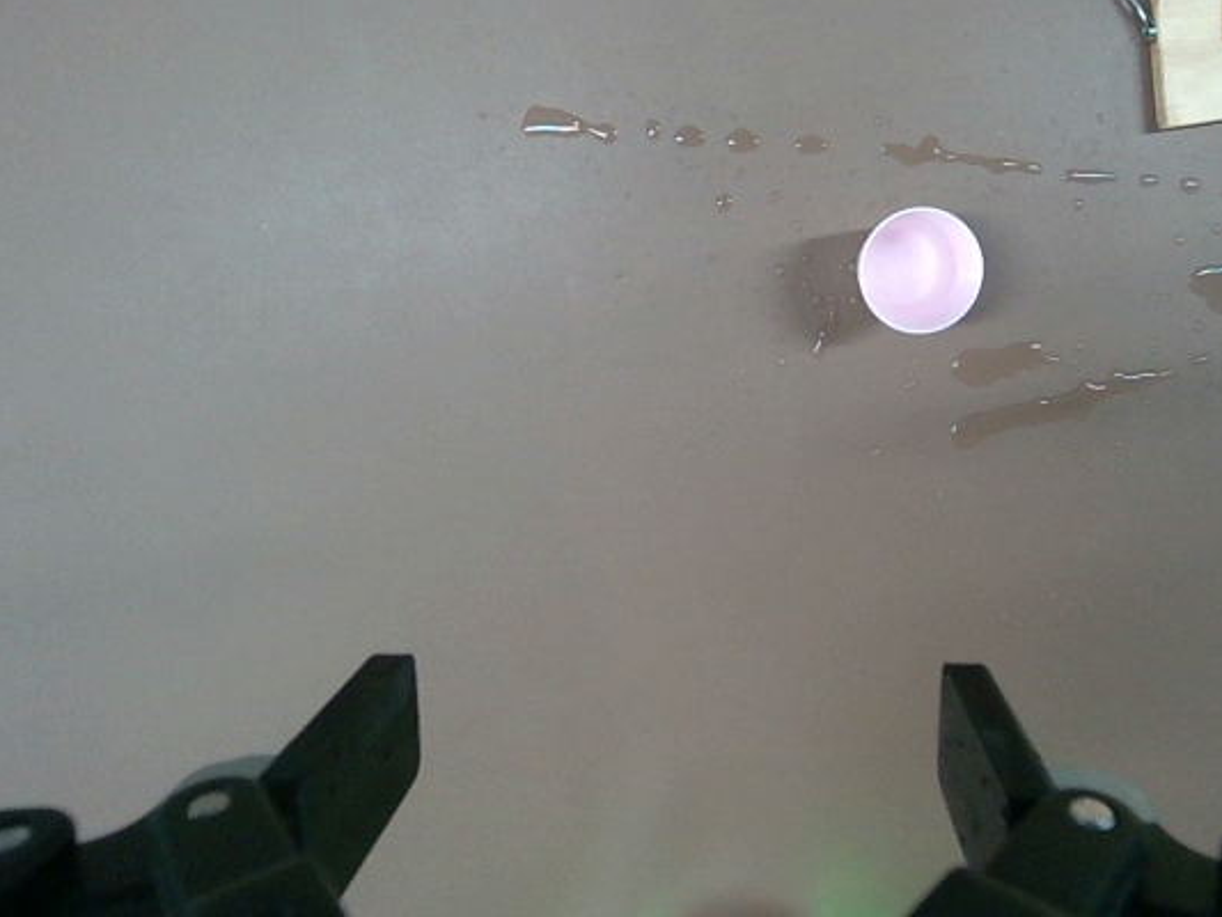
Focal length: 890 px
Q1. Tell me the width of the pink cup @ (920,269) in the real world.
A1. Best guess: 8.4 cm.

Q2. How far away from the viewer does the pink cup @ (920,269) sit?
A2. It's about 61.7 cm away.

